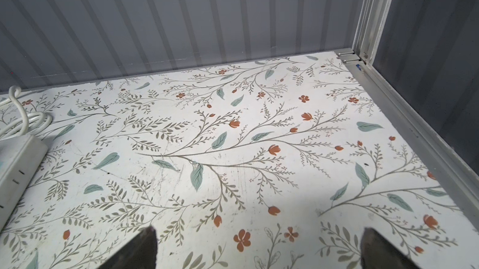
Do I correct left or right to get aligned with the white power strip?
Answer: left
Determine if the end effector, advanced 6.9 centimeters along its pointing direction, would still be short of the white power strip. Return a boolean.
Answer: true
